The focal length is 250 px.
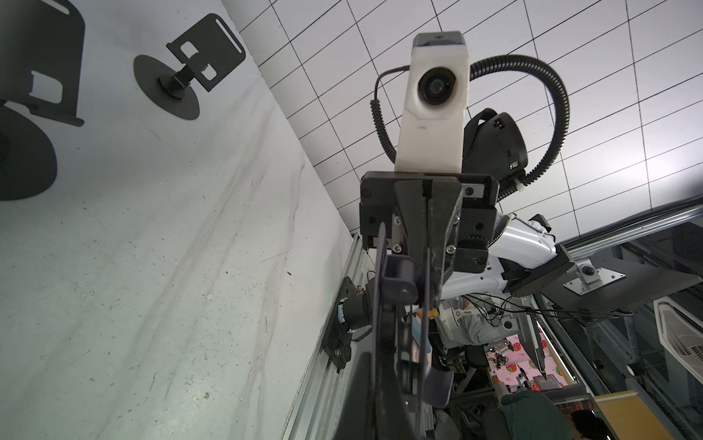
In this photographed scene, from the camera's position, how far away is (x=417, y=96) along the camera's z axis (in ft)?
0.46

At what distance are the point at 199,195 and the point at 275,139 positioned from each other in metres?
0.28

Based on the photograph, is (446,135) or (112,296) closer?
(446,135)

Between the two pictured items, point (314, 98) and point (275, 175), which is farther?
point (314, 98)

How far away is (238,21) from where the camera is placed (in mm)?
619

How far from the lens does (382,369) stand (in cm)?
7.3

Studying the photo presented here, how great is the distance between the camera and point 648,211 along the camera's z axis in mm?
640

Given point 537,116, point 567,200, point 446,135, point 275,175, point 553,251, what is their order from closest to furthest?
1. point 446,135
2. point 553,251
3. point 275,175
4. point 537,116
5. point 567,200

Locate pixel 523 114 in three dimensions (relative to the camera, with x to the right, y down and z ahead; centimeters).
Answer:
(38.7, -24.3, 60.1)

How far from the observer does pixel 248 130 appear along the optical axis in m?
0.49

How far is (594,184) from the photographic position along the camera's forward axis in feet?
2.09

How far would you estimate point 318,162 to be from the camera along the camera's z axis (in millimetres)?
724

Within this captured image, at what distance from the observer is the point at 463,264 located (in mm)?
183

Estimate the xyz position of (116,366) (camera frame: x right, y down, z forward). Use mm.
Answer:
(-205, 112, 204)

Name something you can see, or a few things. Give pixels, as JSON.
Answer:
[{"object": "hinge", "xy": [399, 280]}]

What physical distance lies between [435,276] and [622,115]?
771mm

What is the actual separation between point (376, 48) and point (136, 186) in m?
0.56

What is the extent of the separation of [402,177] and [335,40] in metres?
0.59
